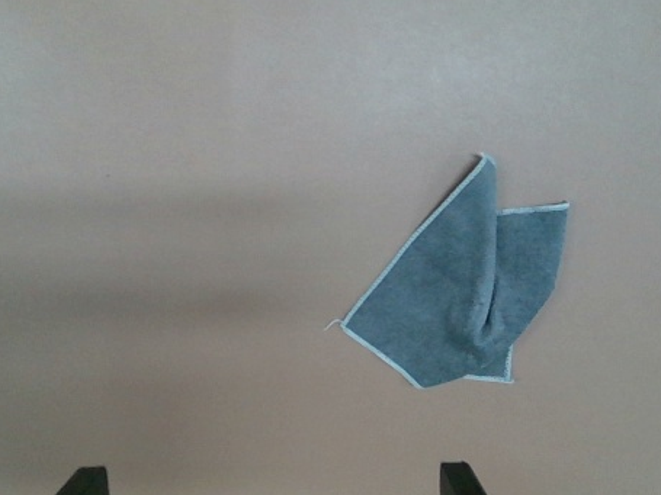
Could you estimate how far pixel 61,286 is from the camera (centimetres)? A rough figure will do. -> Approximately 60 cm.
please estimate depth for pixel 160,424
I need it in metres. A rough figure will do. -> Approximately 0.64 m.
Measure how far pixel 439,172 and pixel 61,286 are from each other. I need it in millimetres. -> Approximately 421 mm.
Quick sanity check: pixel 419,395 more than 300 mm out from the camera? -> Yes.
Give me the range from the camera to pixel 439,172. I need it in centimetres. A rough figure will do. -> Approximately 57 cm.
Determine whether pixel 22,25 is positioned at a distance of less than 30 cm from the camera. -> No.
